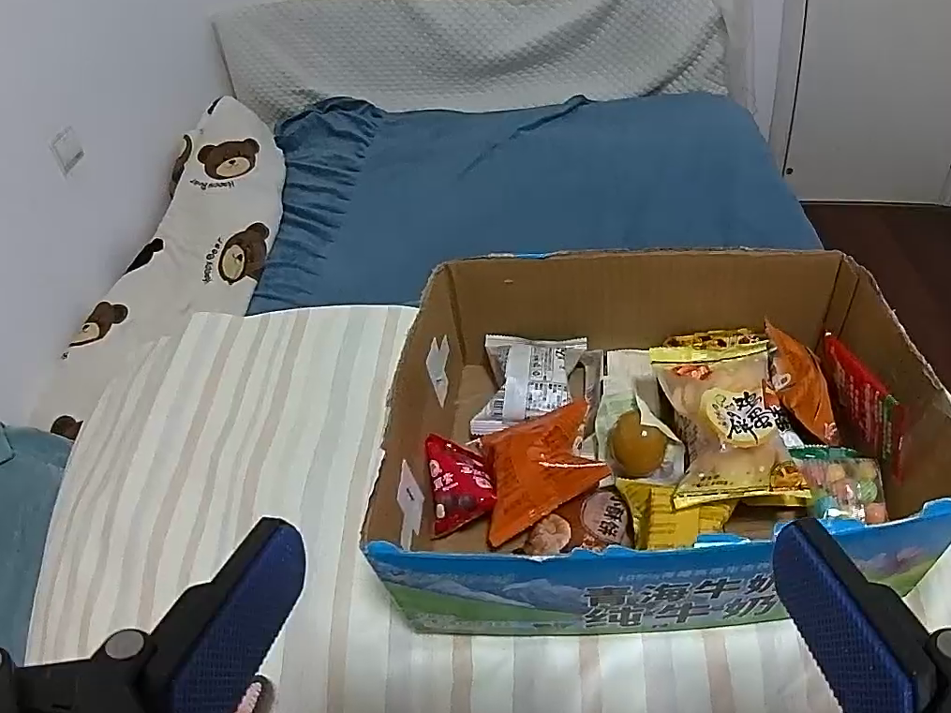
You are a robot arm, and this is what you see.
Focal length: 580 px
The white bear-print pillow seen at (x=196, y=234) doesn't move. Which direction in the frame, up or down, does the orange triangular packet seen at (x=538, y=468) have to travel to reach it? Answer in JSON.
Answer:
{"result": "up"}
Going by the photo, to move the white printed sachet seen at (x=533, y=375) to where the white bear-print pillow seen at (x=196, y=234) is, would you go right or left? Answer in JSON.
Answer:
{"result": "left"}
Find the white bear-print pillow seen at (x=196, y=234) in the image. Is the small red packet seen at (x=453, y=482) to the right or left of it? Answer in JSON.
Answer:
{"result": "right"}
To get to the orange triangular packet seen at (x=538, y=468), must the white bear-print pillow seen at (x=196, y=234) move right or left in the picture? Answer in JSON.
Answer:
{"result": "right"}
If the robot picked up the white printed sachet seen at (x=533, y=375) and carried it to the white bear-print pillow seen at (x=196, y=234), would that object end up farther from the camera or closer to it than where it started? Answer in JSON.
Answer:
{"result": "farther"}
